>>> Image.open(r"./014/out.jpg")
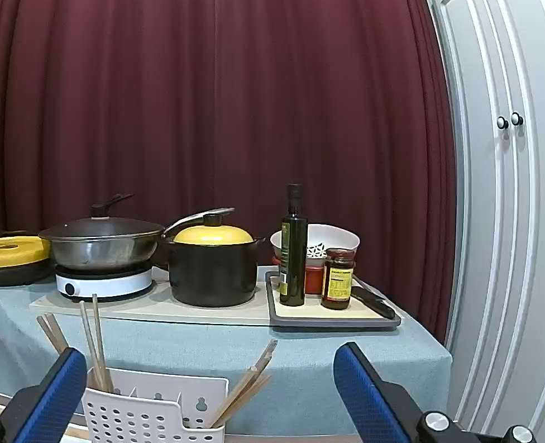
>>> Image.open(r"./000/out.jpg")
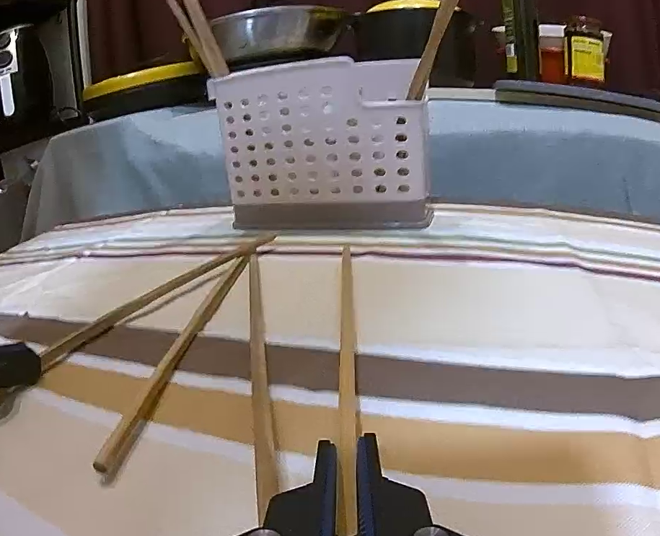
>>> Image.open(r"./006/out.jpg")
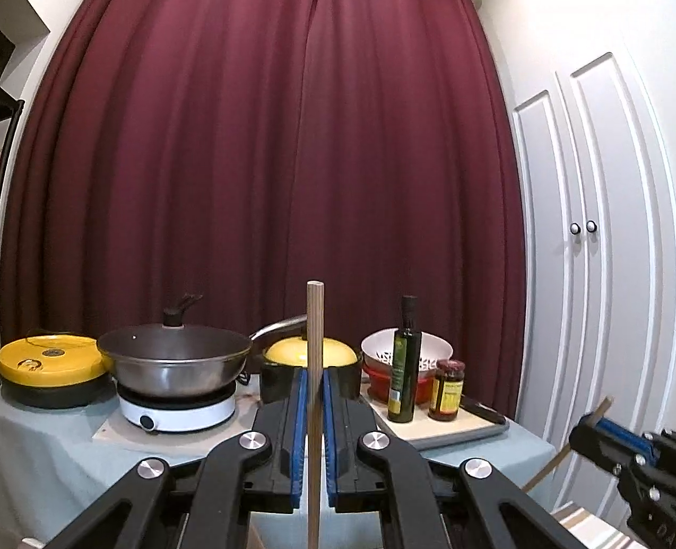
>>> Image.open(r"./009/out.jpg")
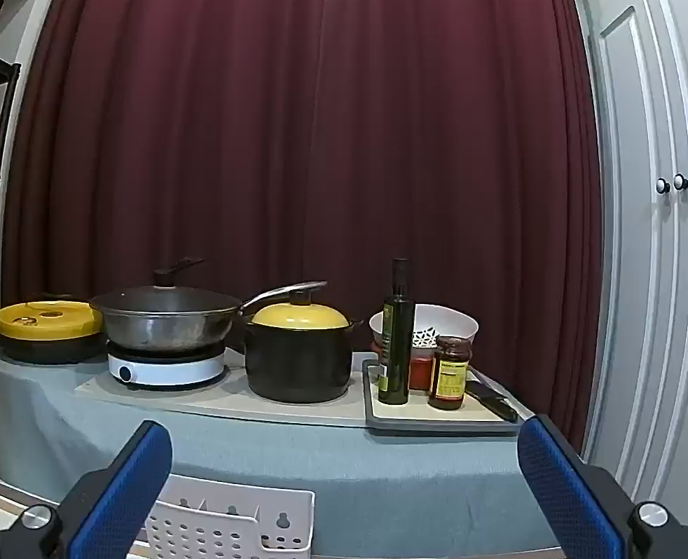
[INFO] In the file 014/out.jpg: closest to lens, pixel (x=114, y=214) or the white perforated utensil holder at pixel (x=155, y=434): the white perforated utensil holder at pixel (x=155, y=434)
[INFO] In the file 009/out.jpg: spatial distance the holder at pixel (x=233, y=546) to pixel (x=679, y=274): 95.9cm
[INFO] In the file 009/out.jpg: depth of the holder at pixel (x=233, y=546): 36.4cm
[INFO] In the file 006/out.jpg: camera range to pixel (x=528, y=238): 104.9cm
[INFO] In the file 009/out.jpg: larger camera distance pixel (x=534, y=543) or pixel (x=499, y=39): pixel (x=499, y=39)
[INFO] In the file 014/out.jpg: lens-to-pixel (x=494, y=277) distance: 85.0cm
